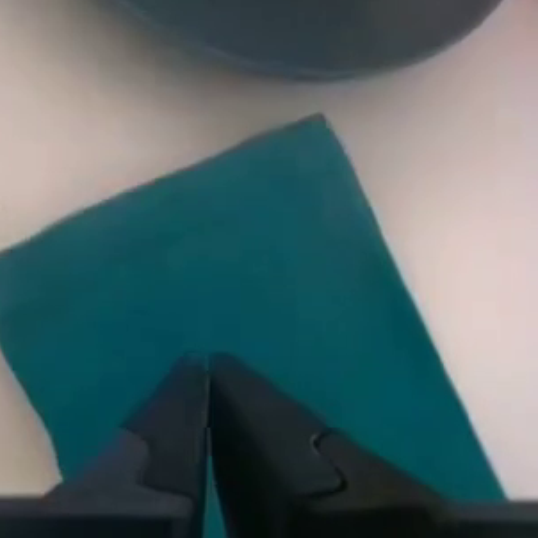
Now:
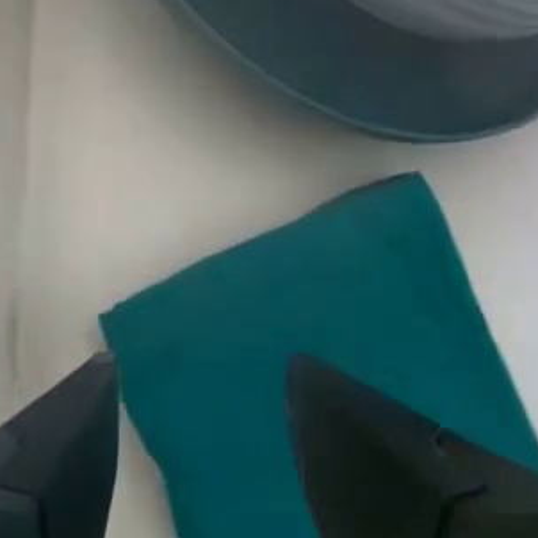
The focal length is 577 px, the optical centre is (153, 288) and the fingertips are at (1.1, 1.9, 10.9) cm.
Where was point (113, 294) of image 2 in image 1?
out of view
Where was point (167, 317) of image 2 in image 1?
[49, 265]
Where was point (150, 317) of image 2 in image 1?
[32, 267]
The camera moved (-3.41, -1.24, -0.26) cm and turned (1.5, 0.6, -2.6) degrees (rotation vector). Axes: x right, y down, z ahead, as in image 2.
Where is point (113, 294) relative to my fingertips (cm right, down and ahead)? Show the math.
Match in image 1: out of view, so can't triangulate
Depth by eye ≈ 17.0 cm
Right of the camera = (x − centre x) × depth / focal length = (113 − 153) × 17.0 / 577 = -1.2 cm
Down from the camera = (y − centre y) × depth / focal length = (294 − 288) × 17.0 / 577 = 0.2 cm
From the fingertips = (right, down, depth) − fingertips = (-1.2, 0.2, 17.0) − (1.1, 1.9, 10.9) = (-2.3, -1.7, 6.1) cm
Would the fingertips close on that exact spot? no
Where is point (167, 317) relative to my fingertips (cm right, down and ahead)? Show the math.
Match in image 1: (49, 265)
Lens distortion: small
Corrected for the turn = (49, 265) rotated by (-1.5, -0.6, 2.6) degrees = (44, 275)
Disparity in x = 44 − 167 = -123 px
Pixels from centre = 44 − 153 = -109 px
Depth = (focal length × move right − pixels from centre × move ahead) / disparity = (577 × (-3.41) − (-109) × (-0.26)) / (-123) = (-1967.57 − 28.34) / (-123) = -1995.91 / (-123) = 16.2 cm
Right of the camera = (x − centre x) × depth / focal length = (167 − 153) × 16.2 / 577 = 0.4 cm
Down from the camera = (y − centre y) × depth / focal length = (317 − 288) × 16.2 / 577 = 0.8 cm
From the fingertips = (right, down, depth) − fingertips = (0.4, 0.8, 16.2) − (1.1, 1.9, 10.9) = (-0.7, -1.1, 5.3) cm
Would the fingertips close on that exact spot? no
